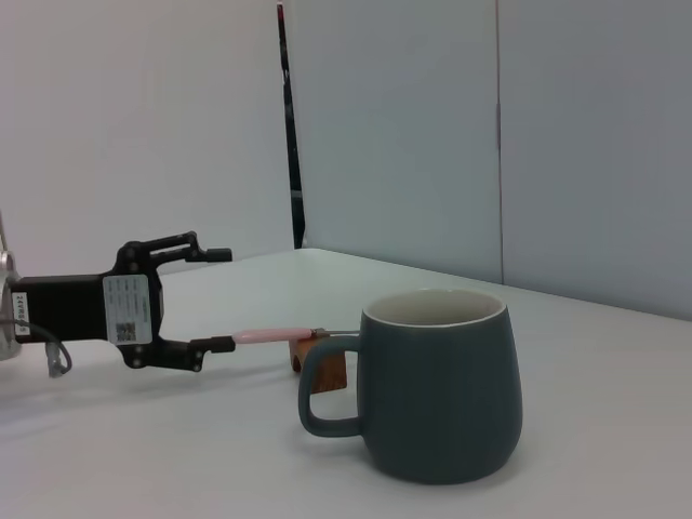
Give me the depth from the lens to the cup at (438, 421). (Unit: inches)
The depth of the cup at (438, 421) is 13.3 in.

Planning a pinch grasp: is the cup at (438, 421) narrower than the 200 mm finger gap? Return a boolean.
true

